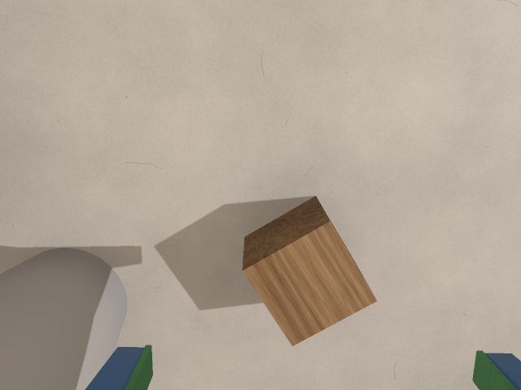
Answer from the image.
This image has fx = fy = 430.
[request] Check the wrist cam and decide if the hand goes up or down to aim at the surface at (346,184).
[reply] up
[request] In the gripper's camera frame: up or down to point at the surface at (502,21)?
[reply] up
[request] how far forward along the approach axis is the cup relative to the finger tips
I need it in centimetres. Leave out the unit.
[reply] 3.9
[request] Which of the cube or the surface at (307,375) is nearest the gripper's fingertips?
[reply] cube
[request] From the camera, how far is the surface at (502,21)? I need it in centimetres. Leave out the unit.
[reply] 18.2
